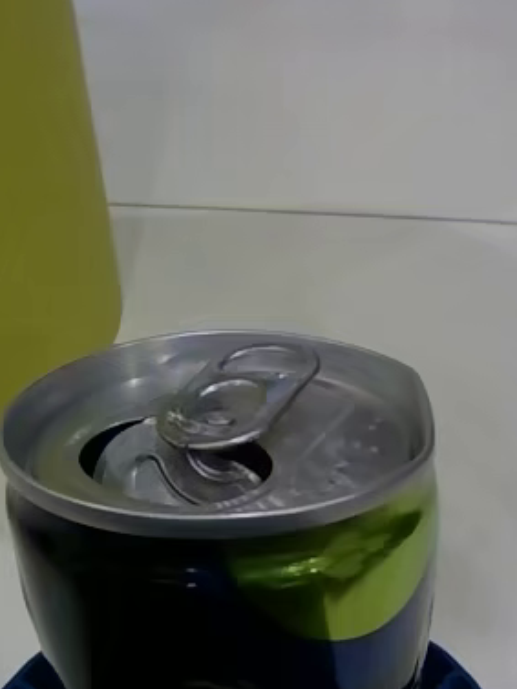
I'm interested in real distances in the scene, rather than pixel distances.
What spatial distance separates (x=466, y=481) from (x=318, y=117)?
25.1 cm

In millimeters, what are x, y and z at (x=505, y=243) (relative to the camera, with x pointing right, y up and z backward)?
(113, 45, -339)

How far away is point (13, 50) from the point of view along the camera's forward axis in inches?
8.27

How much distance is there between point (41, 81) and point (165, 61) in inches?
11.28

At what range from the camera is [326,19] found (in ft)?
1.677

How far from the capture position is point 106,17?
0.548 m

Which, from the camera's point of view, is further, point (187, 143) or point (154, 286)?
point (187, 143)

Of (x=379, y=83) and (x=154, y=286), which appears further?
(x=379, y=83)

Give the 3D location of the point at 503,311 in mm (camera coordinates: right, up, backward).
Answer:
(103, 13, -309)

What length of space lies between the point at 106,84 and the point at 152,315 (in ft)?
0.729

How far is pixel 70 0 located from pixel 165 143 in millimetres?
183

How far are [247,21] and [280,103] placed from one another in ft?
0.382

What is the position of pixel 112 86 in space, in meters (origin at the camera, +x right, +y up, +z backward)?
(-0.095, 0.165, -0.474)

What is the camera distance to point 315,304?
322 mm

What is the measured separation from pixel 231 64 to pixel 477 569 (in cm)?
36.5

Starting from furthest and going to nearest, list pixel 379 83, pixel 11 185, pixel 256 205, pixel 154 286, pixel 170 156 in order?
pixel 379 83 > pixel 170 156 > pixel 256 205 > pixel 154 286 > pixel 11 185

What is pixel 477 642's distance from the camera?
214mm

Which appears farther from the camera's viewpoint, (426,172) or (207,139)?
(207,139)

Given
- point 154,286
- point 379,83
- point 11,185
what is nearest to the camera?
point 11,185

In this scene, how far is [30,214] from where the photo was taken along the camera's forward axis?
239 mm

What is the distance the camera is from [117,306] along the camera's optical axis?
0.317 meters

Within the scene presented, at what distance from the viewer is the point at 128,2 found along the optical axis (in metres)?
0.562

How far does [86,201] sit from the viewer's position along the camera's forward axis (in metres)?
0.268
